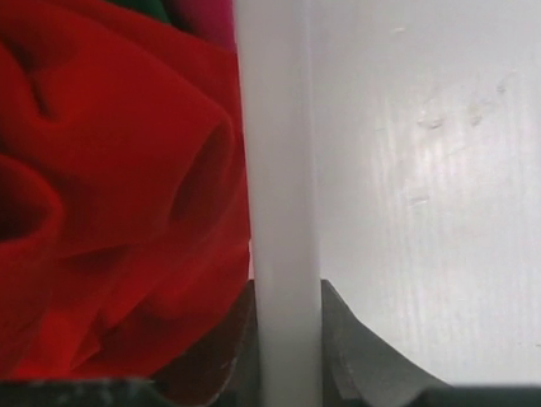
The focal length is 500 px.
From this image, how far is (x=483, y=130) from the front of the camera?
20.5 cm

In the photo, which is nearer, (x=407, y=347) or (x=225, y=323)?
(x=225, y=323)

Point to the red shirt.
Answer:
[53,176]

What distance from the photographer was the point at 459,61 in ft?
0.66

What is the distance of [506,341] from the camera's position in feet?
0.72

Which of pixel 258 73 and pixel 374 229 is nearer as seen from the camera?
pixel 258 73

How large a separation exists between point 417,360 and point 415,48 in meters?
0.14

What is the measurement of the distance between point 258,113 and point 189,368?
5.0 cm

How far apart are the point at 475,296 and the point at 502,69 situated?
0.10 metres

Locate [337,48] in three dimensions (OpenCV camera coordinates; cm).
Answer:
(2.7, -6.3, 20.5)

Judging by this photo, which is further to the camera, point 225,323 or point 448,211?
point 448,211

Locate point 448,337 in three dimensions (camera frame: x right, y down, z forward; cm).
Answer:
(8.3, 6.2, 22.4)

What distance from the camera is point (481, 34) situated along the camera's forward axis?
7.79 inches

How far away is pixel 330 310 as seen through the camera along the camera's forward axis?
114 mm

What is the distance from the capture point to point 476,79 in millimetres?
201

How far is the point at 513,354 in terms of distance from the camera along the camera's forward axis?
0.22 metres

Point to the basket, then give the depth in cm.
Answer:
(269,74), 9.8 cm

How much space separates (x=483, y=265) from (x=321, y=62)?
113 mm

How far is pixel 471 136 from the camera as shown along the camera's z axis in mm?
206
